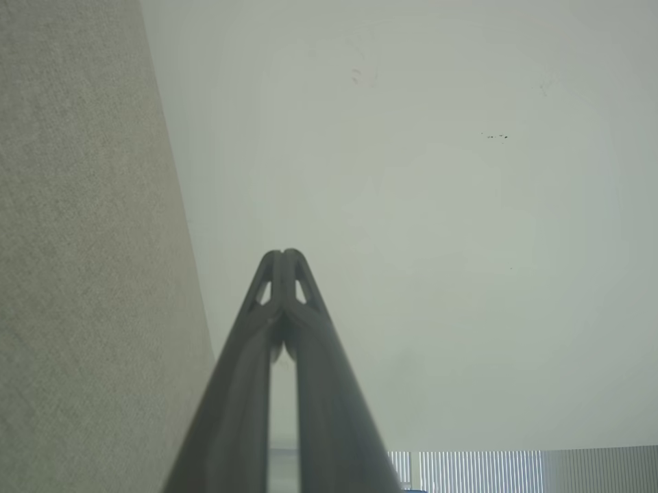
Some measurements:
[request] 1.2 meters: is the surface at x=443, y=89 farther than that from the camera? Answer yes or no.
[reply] No.
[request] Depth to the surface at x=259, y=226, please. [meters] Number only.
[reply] 0.671
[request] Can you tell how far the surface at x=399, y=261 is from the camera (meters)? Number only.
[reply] 0.758
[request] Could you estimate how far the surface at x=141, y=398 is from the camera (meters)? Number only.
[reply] 0.280
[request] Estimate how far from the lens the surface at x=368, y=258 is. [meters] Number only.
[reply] 0.744
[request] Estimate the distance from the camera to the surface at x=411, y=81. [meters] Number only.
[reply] 0.539
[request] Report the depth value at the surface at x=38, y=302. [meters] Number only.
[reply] 0.162
